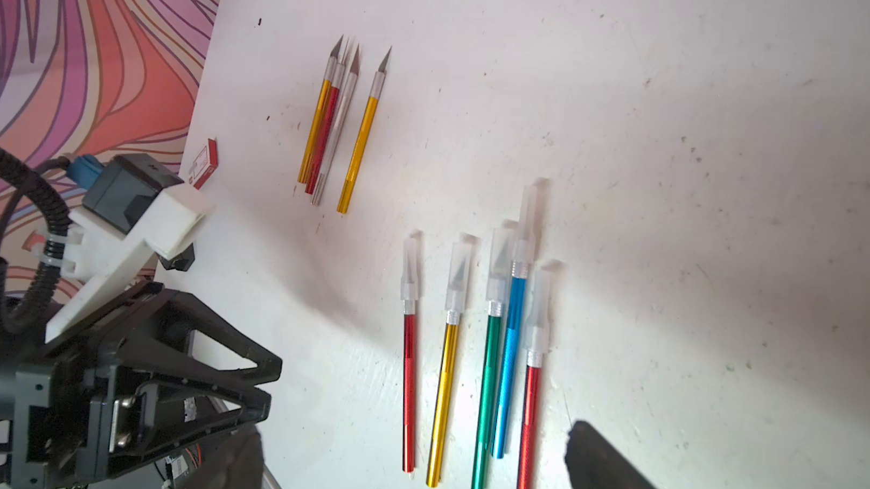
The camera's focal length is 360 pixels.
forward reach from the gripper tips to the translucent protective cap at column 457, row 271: 5.2 in
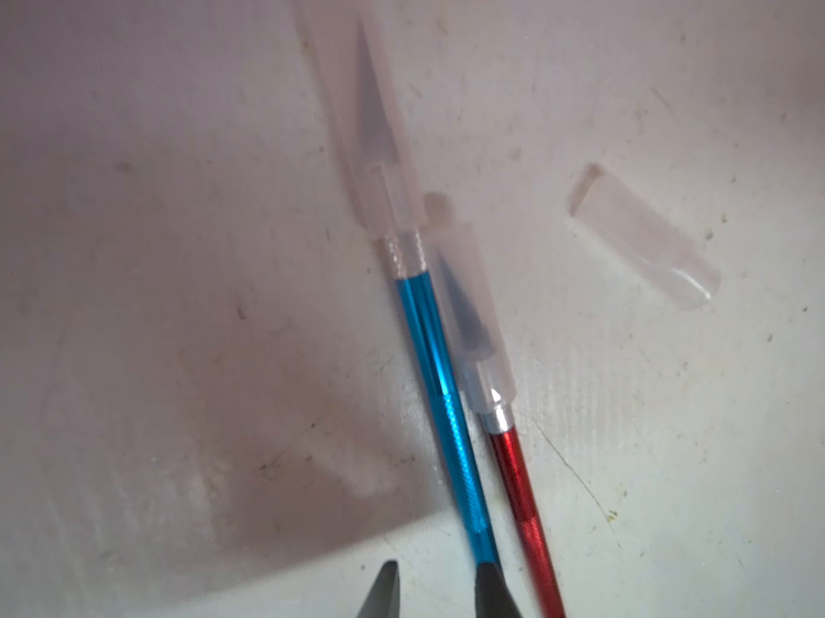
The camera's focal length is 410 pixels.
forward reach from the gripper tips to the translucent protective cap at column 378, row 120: 1.2 in
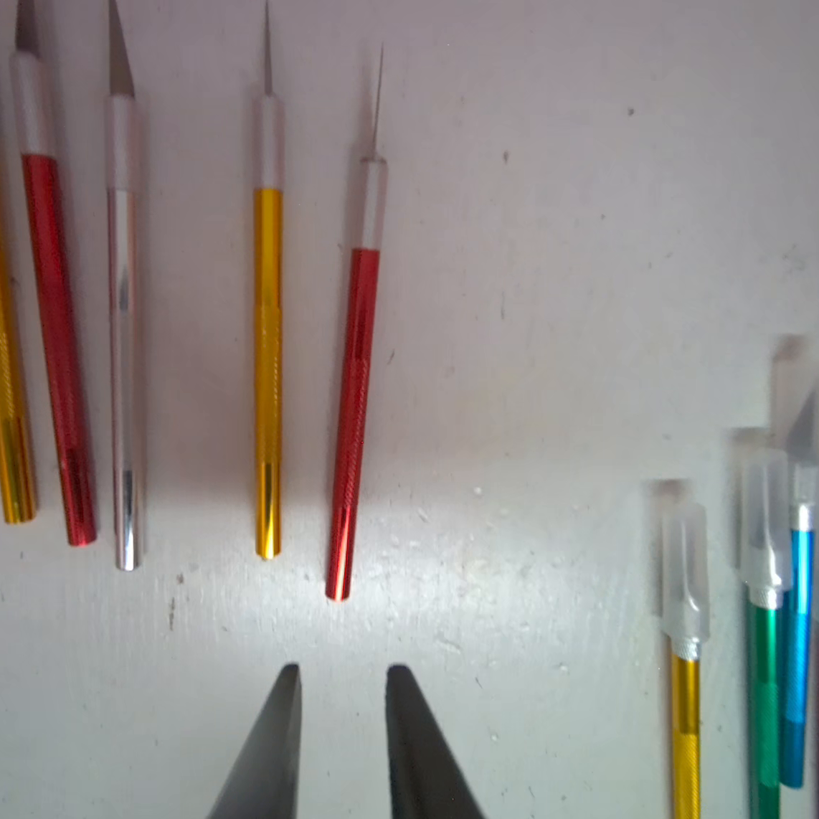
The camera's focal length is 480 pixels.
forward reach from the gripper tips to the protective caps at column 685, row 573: 1.9 in
